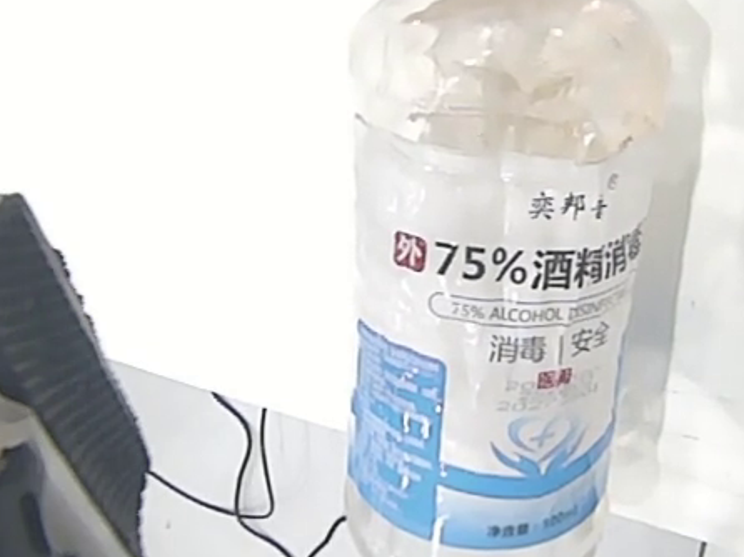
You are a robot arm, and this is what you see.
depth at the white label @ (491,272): 15.3 cm
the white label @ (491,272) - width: 5.5 cm
